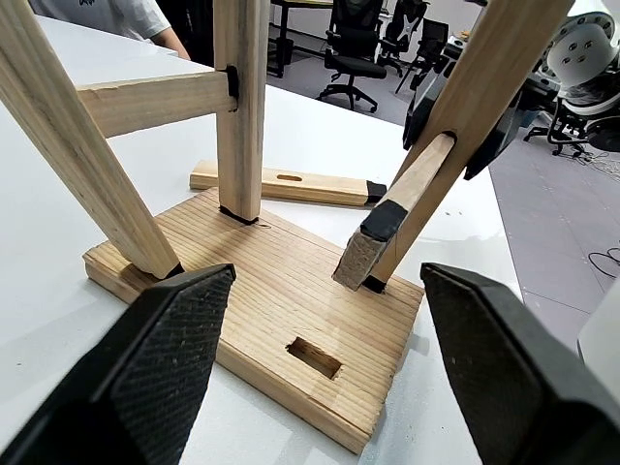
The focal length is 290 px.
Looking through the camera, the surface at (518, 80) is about 15.5 centimeters away.
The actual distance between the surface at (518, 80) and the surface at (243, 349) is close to 22.1 centimeters.
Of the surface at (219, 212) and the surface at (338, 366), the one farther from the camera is the surface at (219, 212).
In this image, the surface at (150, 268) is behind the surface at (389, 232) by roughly 9.2 centimeters.
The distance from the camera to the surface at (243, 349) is 19.1 centimeters.
